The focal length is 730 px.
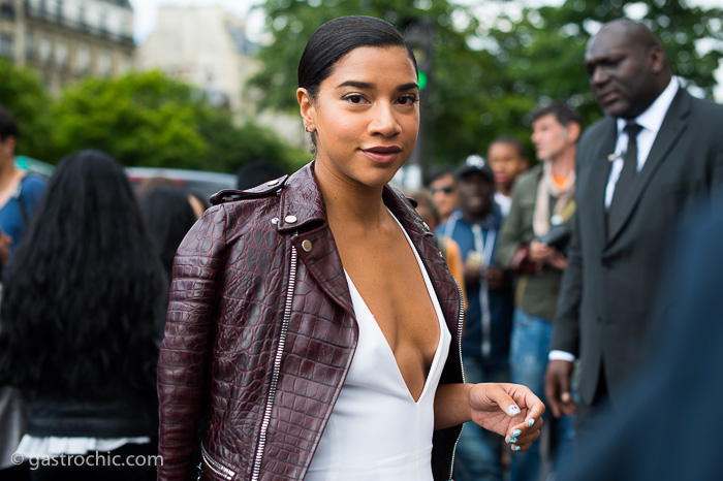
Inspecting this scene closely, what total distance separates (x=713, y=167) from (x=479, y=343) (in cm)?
273

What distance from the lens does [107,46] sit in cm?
7188

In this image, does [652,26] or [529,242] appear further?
[652,26]

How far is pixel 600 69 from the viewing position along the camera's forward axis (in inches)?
141

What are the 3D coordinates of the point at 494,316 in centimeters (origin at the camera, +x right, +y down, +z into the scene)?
(103, 59, 567)

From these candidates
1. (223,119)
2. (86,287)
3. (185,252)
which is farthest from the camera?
(223,119)

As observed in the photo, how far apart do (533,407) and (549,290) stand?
3.26 metres

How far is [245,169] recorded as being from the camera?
481 centimetres

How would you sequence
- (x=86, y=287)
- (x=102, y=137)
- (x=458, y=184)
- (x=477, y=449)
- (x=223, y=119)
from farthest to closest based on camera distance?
1. (x=223, y=119)
2. (x=102, y=137)
3. (x=458, y=184)
4. (x=477, y=449)
5. (x=86, y=287)

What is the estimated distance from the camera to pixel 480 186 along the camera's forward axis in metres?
5.92

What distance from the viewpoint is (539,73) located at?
23.6m

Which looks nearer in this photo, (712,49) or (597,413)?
(597,413)

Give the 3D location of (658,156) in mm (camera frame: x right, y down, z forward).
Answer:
(1326, -376, 3264)

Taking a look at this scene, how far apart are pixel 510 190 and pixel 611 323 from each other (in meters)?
4.21

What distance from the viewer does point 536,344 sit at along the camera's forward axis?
5.00 metres

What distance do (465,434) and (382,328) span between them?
3.35 metres

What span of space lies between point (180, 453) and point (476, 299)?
4.02 metres

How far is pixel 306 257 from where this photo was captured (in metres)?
1.86

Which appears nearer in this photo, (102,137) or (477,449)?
(477,449)

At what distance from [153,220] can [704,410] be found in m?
3.72

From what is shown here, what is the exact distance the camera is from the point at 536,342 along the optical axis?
5.00 m

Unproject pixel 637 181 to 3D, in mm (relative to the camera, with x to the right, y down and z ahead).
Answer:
(1249, -268, 3303)

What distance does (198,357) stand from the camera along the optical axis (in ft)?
6.12
